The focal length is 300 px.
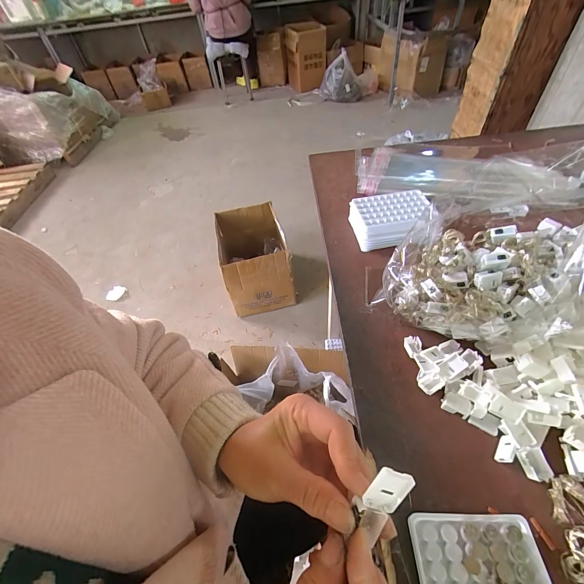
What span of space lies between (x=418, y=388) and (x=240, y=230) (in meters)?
1.253

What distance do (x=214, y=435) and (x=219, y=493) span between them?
0.185ft

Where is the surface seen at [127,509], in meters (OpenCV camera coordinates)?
(-0.102, 0.134, 0.183)

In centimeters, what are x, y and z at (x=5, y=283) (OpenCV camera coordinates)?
(-17.6, -0.5, 18.2)

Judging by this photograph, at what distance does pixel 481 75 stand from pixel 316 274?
39.62 inches

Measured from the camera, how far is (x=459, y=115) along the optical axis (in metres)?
1.281

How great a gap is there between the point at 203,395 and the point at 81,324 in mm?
124

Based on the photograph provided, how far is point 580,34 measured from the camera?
0.909 metres

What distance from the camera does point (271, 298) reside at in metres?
1.258

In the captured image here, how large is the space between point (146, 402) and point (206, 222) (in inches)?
63.84

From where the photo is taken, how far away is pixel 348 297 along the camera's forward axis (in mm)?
431

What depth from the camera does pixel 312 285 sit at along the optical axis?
4.550 ft

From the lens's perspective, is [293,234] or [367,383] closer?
[367,383]

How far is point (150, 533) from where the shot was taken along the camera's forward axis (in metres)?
0.198

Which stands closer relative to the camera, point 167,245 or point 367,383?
point 367,383

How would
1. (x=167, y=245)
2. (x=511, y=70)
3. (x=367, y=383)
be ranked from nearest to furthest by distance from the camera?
(x=367, y=383) < (x=511, y=70) < (x=167, y=245)

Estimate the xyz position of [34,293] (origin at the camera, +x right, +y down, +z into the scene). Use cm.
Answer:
(-16.6, 0.1, 19.1)

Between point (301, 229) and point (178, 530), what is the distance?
1.805m

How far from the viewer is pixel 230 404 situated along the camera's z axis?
275 millimetres

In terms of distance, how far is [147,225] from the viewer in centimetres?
186.1

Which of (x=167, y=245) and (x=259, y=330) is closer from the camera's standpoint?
(x=259, y=330)

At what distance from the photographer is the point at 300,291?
4.646ft

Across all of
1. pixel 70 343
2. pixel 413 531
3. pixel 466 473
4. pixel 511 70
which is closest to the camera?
pixel 70 343
